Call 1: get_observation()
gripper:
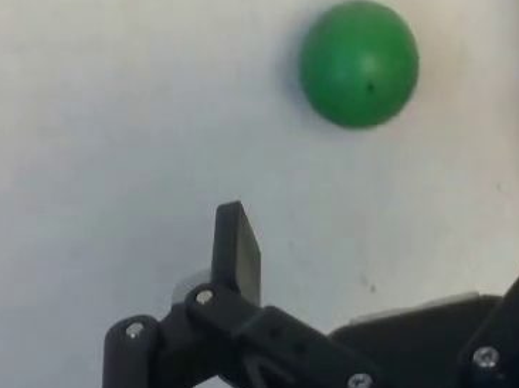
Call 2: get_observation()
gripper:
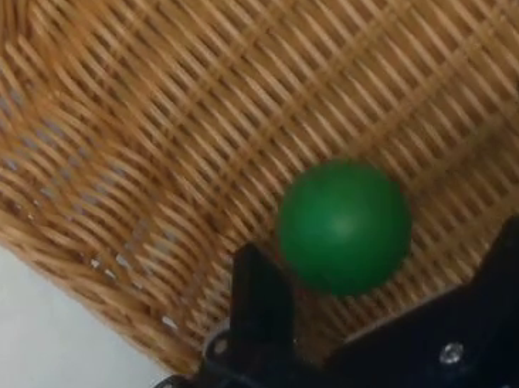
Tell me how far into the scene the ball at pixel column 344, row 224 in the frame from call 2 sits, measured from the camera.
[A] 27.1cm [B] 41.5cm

[A]

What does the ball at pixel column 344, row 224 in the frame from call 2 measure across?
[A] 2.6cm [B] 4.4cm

[B]

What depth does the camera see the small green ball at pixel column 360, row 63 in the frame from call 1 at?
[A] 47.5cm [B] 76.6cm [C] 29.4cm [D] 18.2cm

[C]

